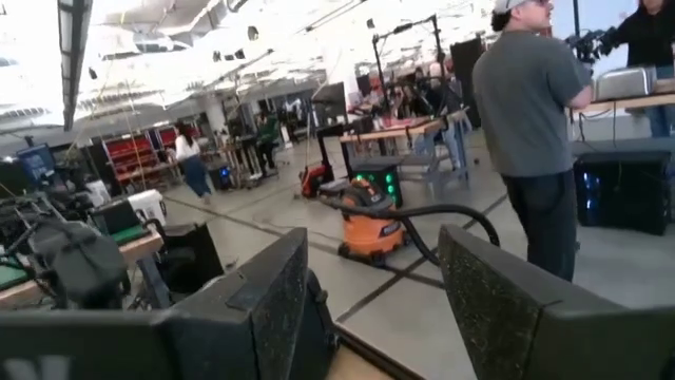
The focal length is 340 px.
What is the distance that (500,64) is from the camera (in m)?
1.438

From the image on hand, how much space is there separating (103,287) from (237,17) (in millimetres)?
6065

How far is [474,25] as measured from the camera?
196.76 inches

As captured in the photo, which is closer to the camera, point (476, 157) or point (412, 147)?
point (412, 147)

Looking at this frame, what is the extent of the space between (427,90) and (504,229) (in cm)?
165.4

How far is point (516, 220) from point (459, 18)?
3.515 m

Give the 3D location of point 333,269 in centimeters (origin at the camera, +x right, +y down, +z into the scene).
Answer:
(-2.6, 68.9, 289.3)

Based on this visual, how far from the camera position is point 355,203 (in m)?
2.933

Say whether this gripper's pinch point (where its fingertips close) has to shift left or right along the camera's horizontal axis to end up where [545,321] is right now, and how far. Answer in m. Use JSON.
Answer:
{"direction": "right", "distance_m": 0.024}

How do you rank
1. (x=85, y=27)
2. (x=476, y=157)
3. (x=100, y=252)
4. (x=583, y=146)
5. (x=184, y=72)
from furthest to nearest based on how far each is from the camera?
(x=184, y=72), (x=476, y=157), (x=85, y=27), (x=583, y=146), (x=100, y=252)

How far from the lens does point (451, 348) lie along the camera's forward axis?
67.39 inches

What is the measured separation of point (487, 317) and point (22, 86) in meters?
6.373

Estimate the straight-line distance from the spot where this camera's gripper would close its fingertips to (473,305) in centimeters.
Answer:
3.7

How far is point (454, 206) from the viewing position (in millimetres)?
2366

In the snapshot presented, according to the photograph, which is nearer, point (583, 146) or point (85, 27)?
point (583, 146)

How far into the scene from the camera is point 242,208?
5441 mm

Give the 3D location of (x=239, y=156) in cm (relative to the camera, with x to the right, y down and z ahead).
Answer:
(-172.8, -55.8, 609.5)

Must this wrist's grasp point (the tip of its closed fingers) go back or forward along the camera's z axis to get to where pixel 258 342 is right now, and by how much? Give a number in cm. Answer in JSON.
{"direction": "back", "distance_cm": 4.6}

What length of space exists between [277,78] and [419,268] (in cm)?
439.7

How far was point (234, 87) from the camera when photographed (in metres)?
5.827

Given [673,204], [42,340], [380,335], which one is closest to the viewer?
[42,340]

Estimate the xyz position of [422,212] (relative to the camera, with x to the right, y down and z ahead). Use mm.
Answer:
(602, 173, 2412)

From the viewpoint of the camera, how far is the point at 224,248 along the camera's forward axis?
12.910 feet

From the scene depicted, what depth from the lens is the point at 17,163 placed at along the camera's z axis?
3.088 metres

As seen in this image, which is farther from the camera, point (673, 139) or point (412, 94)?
point (412, 94)

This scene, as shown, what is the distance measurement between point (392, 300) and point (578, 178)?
159.3cm

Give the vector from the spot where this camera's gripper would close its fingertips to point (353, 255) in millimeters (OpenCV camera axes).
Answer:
(138, 577, 2900)
